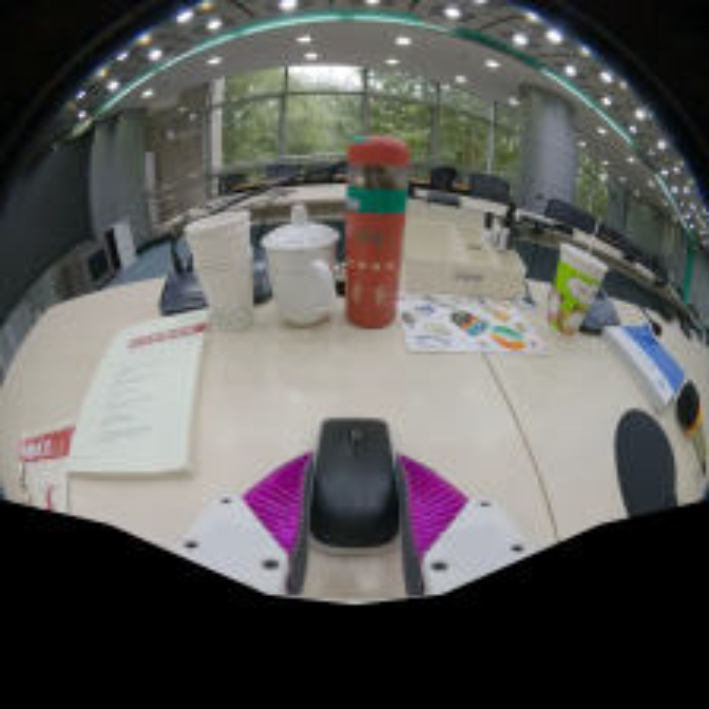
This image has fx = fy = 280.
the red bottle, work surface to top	21.5 cm.
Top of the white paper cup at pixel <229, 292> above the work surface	8.1 cm.
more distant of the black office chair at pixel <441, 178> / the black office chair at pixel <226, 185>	The black office chair at pixel <226, 185>.
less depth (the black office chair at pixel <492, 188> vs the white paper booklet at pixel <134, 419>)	The white paper booklet.
